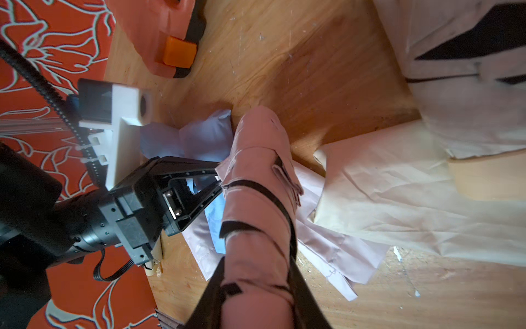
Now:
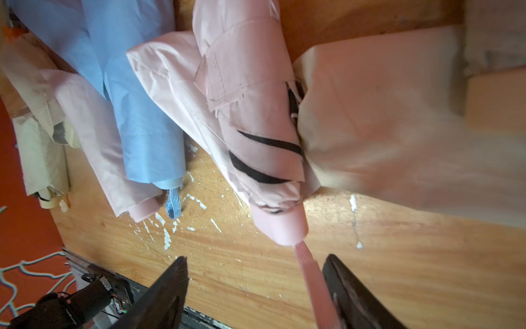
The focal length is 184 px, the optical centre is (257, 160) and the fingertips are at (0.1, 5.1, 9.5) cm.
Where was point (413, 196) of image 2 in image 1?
[436, 244]
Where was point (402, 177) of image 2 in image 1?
[420, 230]
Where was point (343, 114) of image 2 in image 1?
[357, 190]
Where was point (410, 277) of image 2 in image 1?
[481, 326]
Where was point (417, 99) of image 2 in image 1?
[413, 170]
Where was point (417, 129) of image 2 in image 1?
[420, 191]
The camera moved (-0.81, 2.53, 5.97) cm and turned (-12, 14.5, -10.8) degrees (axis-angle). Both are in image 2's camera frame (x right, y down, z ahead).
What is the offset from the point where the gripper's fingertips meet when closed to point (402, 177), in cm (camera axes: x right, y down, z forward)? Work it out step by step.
Same point in image 1: (420, 230)
Lens distortion: small
Without the rotation = (420, 230) rotated by (12, -14.5, 10.8) degrees = (336, 201)
Parallax in x = 336 - 402 = -66 px
Pixels from centre = 336 - 257 = 79 px
Depth = (focal length · move right - pixels from centre · move ahead) / parallax = (184 · (-0.81) - 79 · 5.97) / (-66) = (-149.04 - 471.63) / (-66) = -620.67 / (-66) = 9.4 cm
Right of the camera = (x - centre x) · depth / focal length = (402 - 257) · 9.4 / 184 = 7.4 cm
Down from the camera = (y - centre y) · depth / focal length = (177 - 160) · 9.4 / 184 = 0.9 cm
From the fingertips = (right, down, depth) - fingertips = (7.4, 0.9, 9.4) - (0.1, 5.1, 9.5) = (7.3, -4.2, -0.1) cm
Would closing now pinch that exact spot? no
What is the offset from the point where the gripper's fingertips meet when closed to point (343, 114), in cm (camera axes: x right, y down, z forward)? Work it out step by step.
Same point in image 1: (357, 190)
Lens distortion: small, but non-square pixels can throw off triangulation
Depth by eye ≈ 9.4 cm
Right of the camera ≈ 4.4 cm
Down from the camera ≈ -2.2 cm
From the fingertips = (right, down, depth) - fingertips = (4.4, -2.2, 9.4) - (0.1, 5.1, 9.5) = (4.3, -7.3, -0.1) cm
Would closing now pinch that exact spot? no
